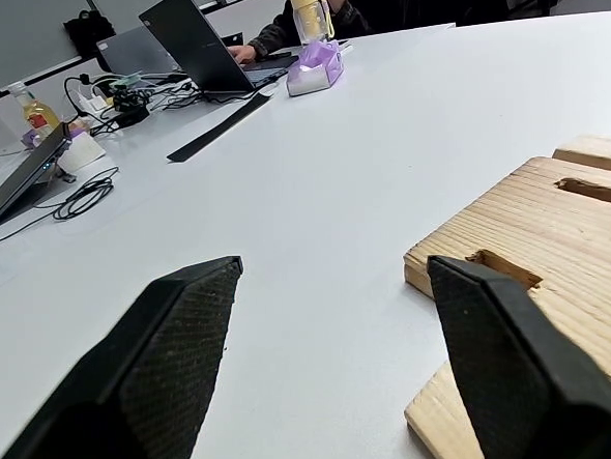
Question: Which sits in front relative to the camera, the bottle seen at x=310, y=9 or pixel x=601, y=28? Tell me briefly.
Answer: It looks like pixel x=601, y=28 is nearer.

Question: For the laptop seen at x=196, y=47 and pixel x=379, y=252, which is farther from the camera? Tell me briefly.
Answer: It's the laptop seen at x=196, y=47.

Question: The laptop seen at x=196, y=47 to the bottle seen at x=310, y=9, how far, in centimeters? Tell me briefly.
Answer: That's roughly 29.2 centimetres.

Question: Can you estimate how far pixel x=379, y=252 is from pixel x=377, y=143, in centimeters? Tell me briefly.
Answer: My estimate is 19.1 centimetres.

Question: Can you tell me which is farther away, pixel x=342, y=222 or pixel x=377, y=143? Tell me briefly.
Answer: I'd go with pixel x=377, y=143.

Question: Which is more close to camera, pixel x=203, y=379 or pixel x=26, y=299? Tell me briefly.
Answer: Pixel x=203, y=379 is closer to the camera.

Question: How far away does pixel x=466, y=28 sit from the point where this was shot, in centimeters? Tell me briefly.
Answer: Maybe 64.7 centimetres.

